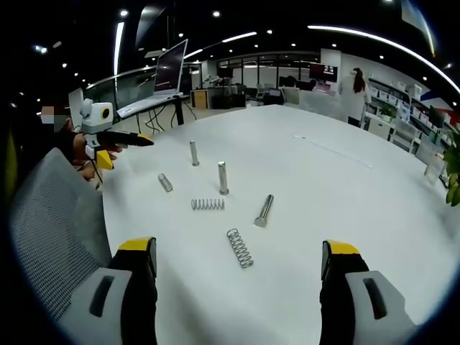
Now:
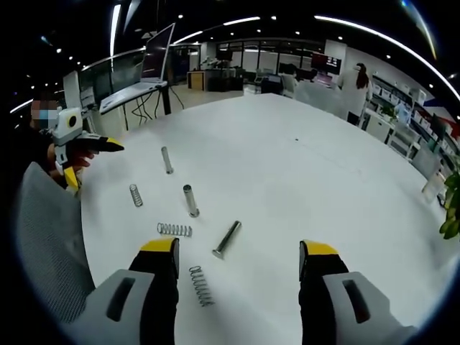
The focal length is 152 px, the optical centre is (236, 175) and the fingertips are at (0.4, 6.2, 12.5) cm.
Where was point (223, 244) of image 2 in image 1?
[266, 212]
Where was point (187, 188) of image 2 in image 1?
[222, 164]
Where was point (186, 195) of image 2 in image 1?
[220, 172]
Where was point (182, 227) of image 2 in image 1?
[215, 201]
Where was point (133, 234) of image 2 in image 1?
[165, 214]
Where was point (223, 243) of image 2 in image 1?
[265, 211]
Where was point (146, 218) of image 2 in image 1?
[177, 199]
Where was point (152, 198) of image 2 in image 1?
[182, 184]
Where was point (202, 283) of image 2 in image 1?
[241, 245]
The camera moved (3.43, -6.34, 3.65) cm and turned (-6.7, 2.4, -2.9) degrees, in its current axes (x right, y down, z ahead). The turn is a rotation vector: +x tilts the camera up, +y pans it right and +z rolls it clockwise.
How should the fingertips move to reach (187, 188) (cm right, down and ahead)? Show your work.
Same point in image 1: (222, 164)
Lens distortion: small
Corrected for the turn = (222, 164) rotated by (6.7, -2.4, 2.9) degrees = (216, 145)
Shift in y = 145 - 188 = -43 px
Pixels from centre = 145 - 175 = -30 px
Depth = (focal length * move down - pixels from centre * move ahead) / shift = (152 * (-6.34) - (-30) * 3.65) / (-43) = (-963.68 - (-109.5)) / (-43) = -854.18 / (-43) = 19.9 cm
Right of the camera ≈ -6.6 cm
Down from the camera ≈ 1.8 cm
From the fingertips = (right, down, depth) - fingertips = (-6.6, 1.8, 19.9) - (0.4, 6.2, 12.5) = (-7.0, -4.4, 7.4) cm
Between the fingers? no
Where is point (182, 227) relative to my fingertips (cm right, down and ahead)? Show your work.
Same point in image 1: (215, 201)
Lens distortion: too large to triangulate
Depth by eye ≈ 20.2 cm
Right of the camera ≈ -7.8 cm
Down from the camera ≈ 7.5 cm
From the fingertips = (right, down, depth) - fingertips = (-7.8, 7.5, 20.2) - (0.4, 6.2, 12.5) = (-8.2, 1.3, 7.7) cm
Between the fingers? no
